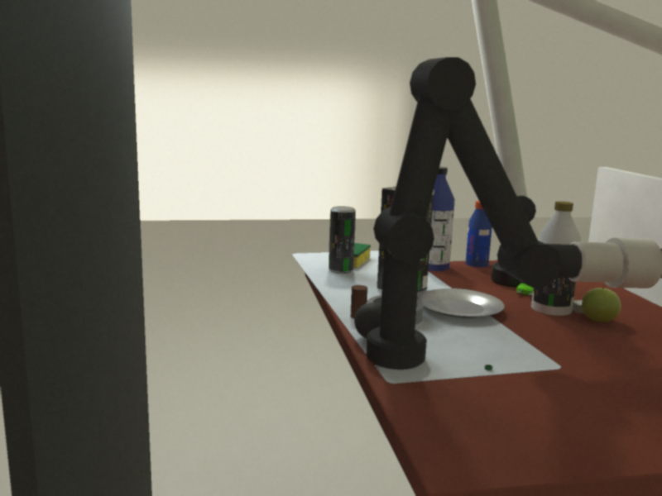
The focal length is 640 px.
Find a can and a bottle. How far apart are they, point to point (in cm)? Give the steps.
Can: at (342, 239), depth ~ 129.7 cm
Bottle: at (478, 238), depth ~ 138.6 cm
Gap in the image plane ~ 29.8 cm
Depth gap = 138.6 - 129.7 = 8.9 cm
Total distance = sqrt(gap in the image plane**2 + depth gap**2) = sqrt(29.8**2 + 8.9**2) = 31.1 cm
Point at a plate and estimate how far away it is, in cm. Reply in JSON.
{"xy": [461, 302], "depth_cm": 114.6}
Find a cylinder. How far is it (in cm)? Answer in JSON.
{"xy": [357, 298], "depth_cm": 105.0}
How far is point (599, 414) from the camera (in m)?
0.77
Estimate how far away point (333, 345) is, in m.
2.92
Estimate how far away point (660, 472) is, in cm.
65.2
